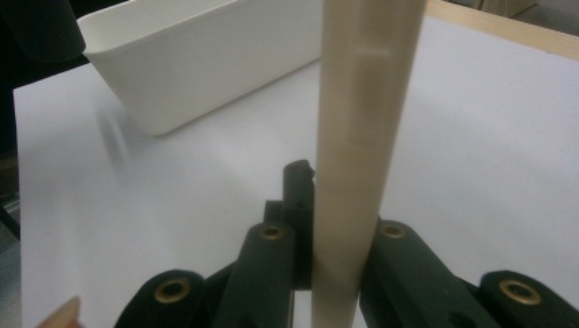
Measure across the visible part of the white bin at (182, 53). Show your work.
Real span: about 19.3 cm
Edges: (96, 67), (298, 67)
Span in the image = 298 - 96 = 202 px
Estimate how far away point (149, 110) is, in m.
0.267
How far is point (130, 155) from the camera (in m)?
0.281
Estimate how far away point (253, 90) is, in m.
0.319
